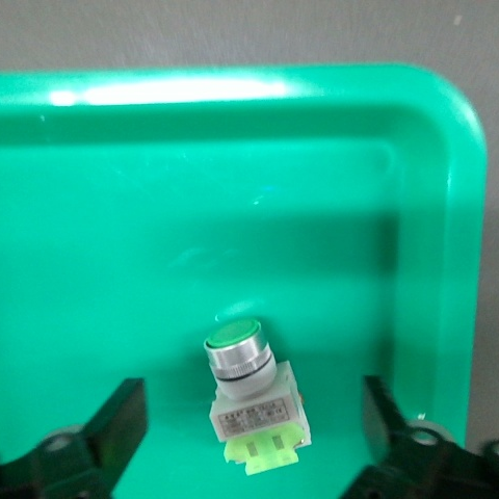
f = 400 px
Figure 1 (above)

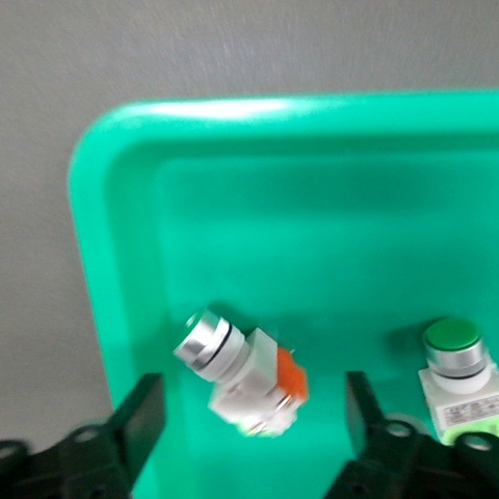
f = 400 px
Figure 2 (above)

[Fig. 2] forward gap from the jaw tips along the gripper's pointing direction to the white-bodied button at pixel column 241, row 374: 2 cm.
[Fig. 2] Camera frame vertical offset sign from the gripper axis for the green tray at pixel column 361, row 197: Up.
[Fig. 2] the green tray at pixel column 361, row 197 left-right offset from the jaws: Right: 5 cm.
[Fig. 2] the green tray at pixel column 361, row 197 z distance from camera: 19 cm.
